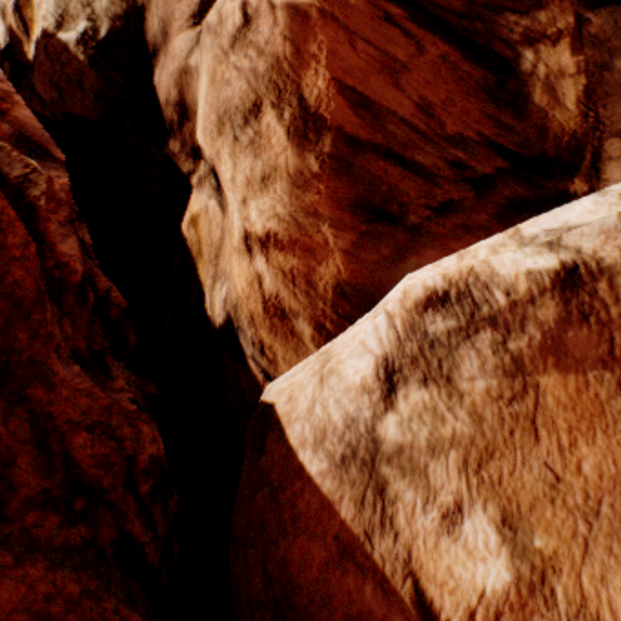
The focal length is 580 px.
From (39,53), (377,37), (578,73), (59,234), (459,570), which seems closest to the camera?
(459,570)

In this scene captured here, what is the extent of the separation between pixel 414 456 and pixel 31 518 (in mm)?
2512

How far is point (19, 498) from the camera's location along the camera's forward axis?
417 cm

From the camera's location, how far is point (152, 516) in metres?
5.28

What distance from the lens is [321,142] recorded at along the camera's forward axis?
5.74 m

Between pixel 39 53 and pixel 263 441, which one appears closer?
pixel 263 441

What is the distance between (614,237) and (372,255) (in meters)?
2.78

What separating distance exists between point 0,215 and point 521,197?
5.21 m

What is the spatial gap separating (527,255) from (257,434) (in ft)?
7.10

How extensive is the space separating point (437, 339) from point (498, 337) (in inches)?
14.5

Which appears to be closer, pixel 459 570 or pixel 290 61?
pixel 459 570

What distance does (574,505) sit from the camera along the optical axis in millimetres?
3521

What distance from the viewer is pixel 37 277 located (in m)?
4.68

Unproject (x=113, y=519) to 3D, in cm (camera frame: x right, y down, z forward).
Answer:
(-147, 152, 479)

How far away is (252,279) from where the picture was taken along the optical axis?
622 cm

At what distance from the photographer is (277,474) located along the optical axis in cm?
399

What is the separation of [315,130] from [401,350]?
9.44ft

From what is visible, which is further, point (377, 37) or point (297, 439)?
point (377, 37)

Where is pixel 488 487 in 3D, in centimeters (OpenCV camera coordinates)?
(105, 99, 359)

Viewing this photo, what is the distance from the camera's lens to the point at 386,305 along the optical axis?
4009 mm

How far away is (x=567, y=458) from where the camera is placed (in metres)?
3.56

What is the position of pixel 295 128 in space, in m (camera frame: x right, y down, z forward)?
(-0.15, -1.90, 5.81)

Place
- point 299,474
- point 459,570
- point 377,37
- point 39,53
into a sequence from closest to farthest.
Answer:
point 459,570 < point 299,474 < point 377,37 < point 39,53
